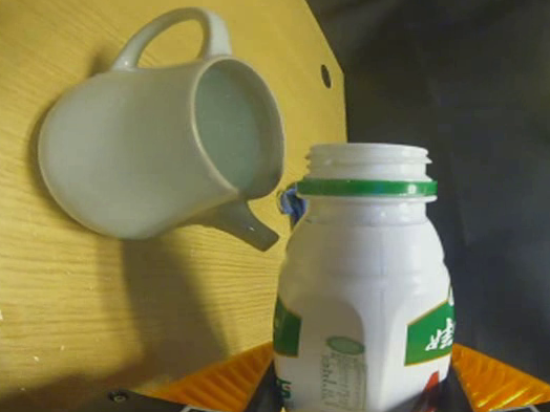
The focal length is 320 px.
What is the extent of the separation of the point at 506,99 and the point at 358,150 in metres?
0.482

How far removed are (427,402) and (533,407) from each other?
0.042 meters

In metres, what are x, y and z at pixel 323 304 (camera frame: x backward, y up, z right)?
(-0.082, -0.030, 0.013)

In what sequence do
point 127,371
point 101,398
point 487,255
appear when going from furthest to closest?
1. point 487,255
2. point 127,371
3. point 101,398

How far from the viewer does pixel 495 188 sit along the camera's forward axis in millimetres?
405

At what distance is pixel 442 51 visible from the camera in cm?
41.3

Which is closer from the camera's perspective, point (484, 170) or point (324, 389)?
point (324, 389)

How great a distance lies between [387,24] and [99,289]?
1.951 ft

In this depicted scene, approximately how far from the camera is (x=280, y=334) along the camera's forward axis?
95 millimetres

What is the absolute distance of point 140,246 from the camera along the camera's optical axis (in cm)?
14.0

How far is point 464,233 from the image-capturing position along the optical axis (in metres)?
0.420

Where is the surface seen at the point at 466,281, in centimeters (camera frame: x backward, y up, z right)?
(-39.7, -12.3, 28.1)

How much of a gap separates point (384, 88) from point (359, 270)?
0.504m

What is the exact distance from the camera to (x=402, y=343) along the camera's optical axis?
0.076 metres

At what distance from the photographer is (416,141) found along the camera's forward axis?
1.551 feet

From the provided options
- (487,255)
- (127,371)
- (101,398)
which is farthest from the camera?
(487,255)

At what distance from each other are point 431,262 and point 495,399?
0.191ft

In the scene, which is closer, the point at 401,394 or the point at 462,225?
the point at 401,394

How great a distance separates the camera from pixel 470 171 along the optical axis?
1.405ft

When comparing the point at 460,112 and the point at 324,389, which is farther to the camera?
the point at 460,112

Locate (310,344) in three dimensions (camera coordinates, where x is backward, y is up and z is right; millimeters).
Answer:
(-85, -46, 9)

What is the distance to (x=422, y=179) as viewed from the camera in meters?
0.085

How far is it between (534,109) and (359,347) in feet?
1.724
